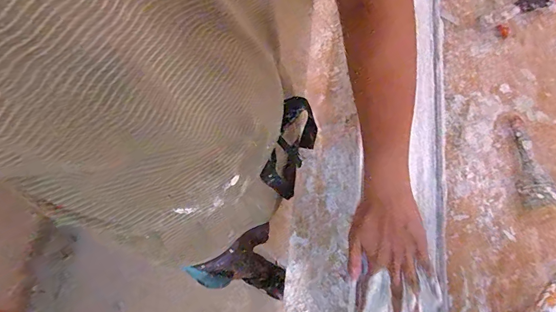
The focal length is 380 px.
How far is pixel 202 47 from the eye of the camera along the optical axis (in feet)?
0.964

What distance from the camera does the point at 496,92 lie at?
62.3 centimetres

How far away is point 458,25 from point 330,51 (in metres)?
0.248

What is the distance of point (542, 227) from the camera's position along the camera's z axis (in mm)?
539

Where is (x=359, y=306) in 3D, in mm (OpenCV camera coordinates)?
(109, 199, 484)

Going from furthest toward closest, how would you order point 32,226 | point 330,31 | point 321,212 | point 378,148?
point 32,226 > point 330,31 > point 321,212 > point 378,148

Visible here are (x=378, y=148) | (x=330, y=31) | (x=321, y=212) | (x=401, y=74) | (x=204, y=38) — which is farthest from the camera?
(x=330, y=31)

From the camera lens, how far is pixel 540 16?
65.7 cm

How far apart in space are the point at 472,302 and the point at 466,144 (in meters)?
0.249

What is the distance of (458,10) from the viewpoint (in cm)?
68.8

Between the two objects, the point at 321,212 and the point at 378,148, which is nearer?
the point at 378,148

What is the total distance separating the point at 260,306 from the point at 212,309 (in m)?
0.163

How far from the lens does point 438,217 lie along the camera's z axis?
51.8 cm

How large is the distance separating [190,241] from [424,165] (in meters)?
0.349

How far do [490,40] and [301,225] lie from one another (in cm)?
48.3

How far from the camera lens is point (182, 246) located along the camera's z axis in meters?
0.513

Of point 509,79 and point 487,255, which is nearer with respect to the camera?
point 487,255

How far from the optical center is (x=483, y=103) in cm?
61.2

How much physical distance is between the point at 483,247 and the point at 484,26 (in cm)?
38.8

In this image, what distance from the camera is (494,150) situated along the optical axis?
0.590m

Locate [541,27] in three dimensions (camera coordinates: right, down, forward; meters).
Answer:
(0.493, -0.239, 0.656)

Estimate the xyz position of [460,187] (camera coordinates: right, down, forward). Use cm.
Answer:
(29.5, 5.1, 57.9)
